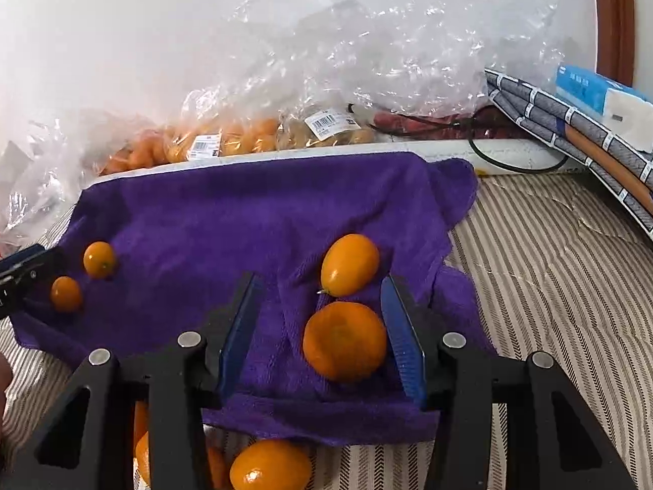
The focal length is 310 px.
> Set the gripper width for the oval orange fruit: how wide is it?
4.1 centimeters
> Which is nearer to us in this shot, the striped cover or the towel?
The striped cover
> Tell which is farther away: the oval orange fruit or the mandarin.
The oval orange fruit
